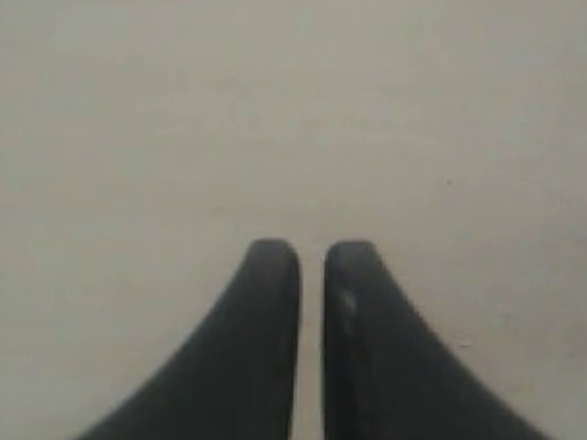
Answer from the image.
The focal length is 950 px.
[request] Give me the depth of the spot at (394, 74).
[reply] 0.513 m
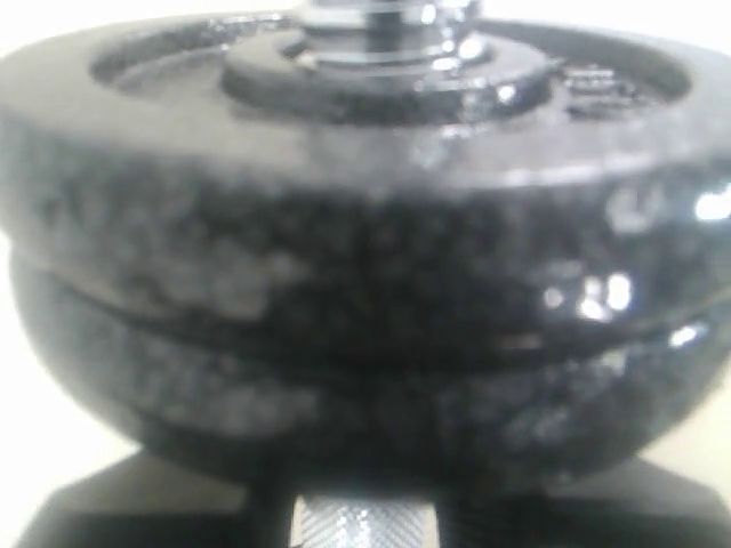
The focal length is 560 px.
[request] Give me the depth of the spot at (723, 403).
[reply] 0.227 m
